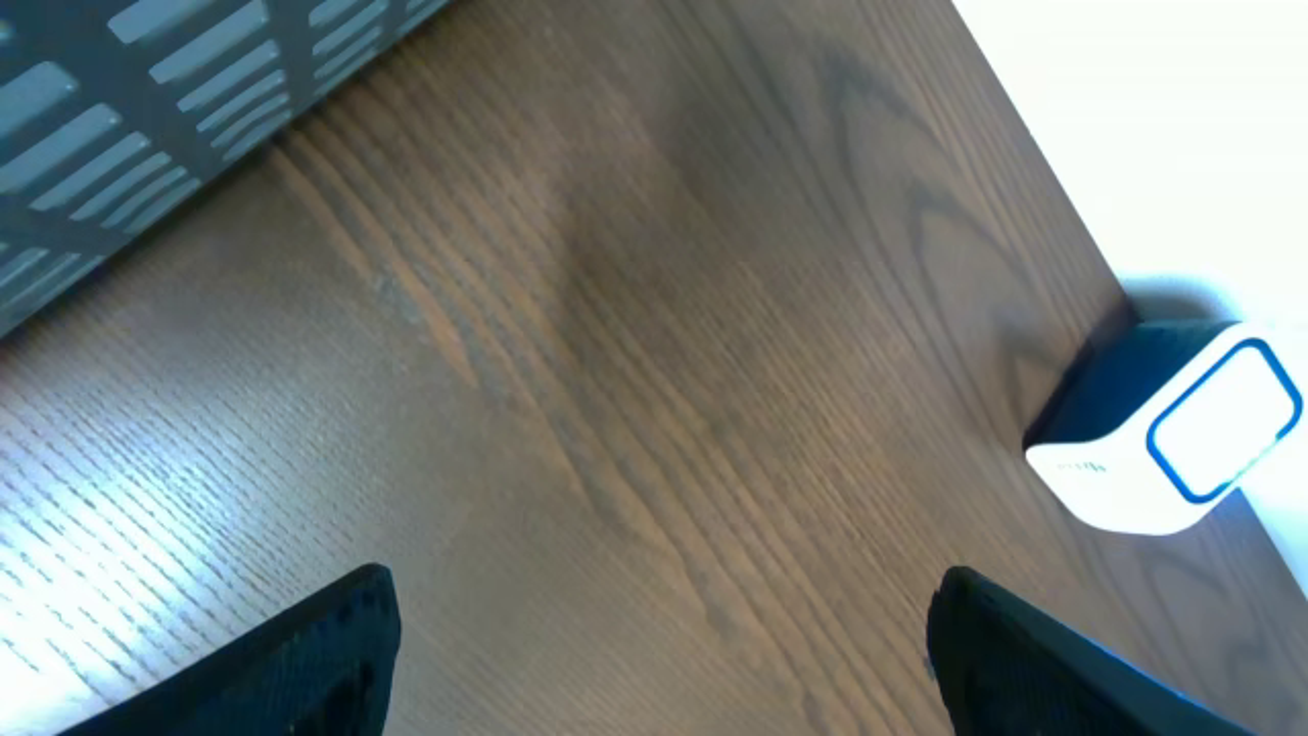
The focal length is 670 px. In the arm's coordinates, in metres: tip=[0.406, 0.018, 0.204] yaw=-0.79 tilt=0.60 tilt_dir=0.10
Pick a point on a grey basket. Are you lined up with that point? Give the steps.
Grey basket: at (152, 82)
Where the gripper would land if it went straight down: (462, 442)
Gap right in the picture ≈ -0.078 m
Gap up in the picture ≈ 0.089 m
Picture right, in the arm's axes = (cos(yaw), sin(yaw)) = (cos(-0.79), sin(-0.79)) = (0.704, -0.710)
Picture up, in the arm's axes = (-sin(yaw), cos(yaw)) = (0.710, 0.704)
Move = gap right · picture right + gap up · picture up = -0.078 · (0.704, -0.710) + 0.089 · (0.710, 0.704) = (0.008, 0.118) m
Goal = tip + move = (0.406, 0.018) + (0.008, 0.118) = (0.414, 0.136) m
Length of the move = √(0.008² + 0.118²) = 0.118 m
Lined up (within 0.02 m)? 0.118 ≥ 0.02, so no
